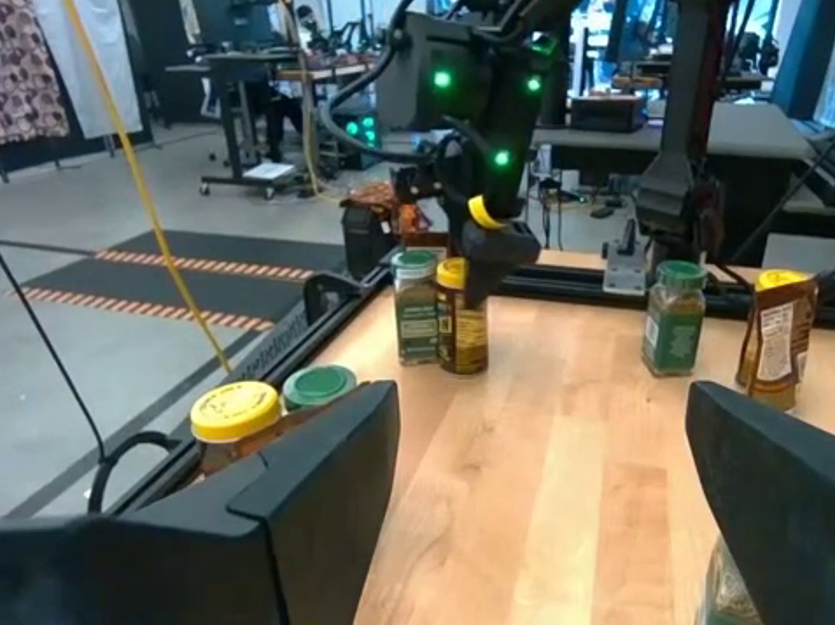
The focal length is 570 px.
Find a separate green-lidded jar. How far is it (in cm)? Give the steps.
Location: (674, 312)
Endpoints: (666, 375), (684, 261)
Size in pixels = sqrt((684 - 666)^2 + (375 - 261)^2) = 115 px
Physical size ≈ 11.1 cm
Distance = focal length * physical size / size in pixels = 570 * 11.1 / 115 = 55.0 cm
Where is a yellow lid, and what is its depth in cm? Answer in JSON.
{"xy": [235, 412], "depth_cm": 32.4}
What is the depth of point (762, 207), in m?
0.888
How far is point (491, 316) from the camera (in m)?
0.672
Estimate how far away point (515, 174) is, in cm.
44.5
